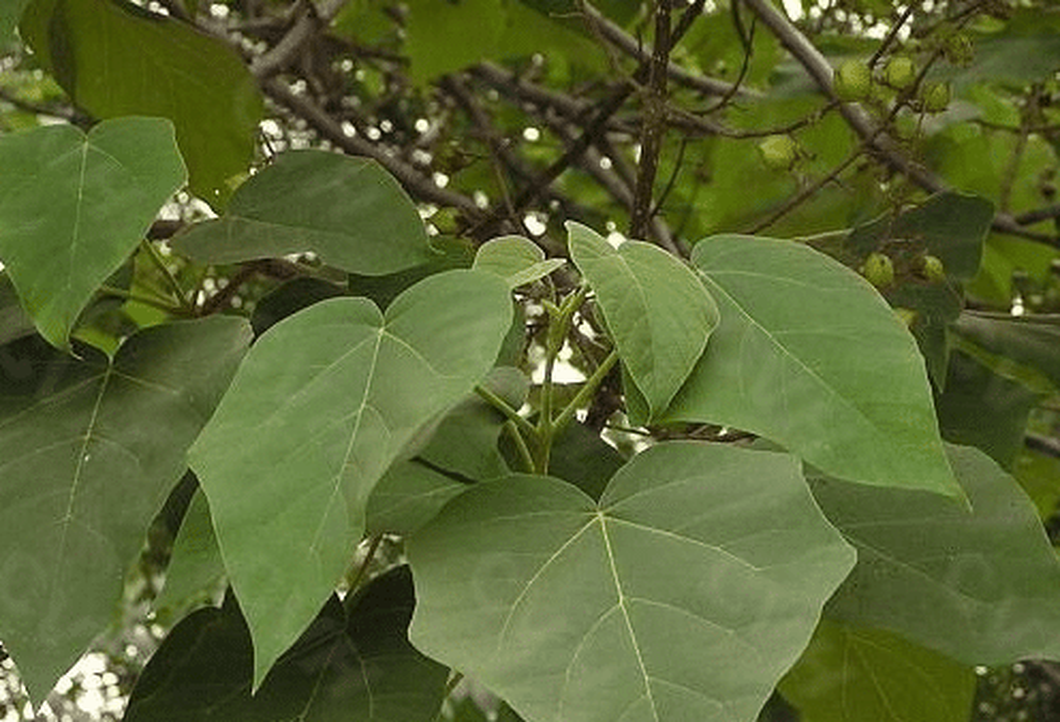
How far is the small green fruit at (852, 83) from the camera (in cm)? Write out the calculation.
Endpoints: (852, 59), (852, 101)
Real size ≈ 2.3 cm
Apparent size = 101 − 59 = 42 px
Focal length ≈ 4500 px
Depth = focal length × real size ÷ apparent size = 4500 × 2.3 ÷ 42 = 246.4 cm
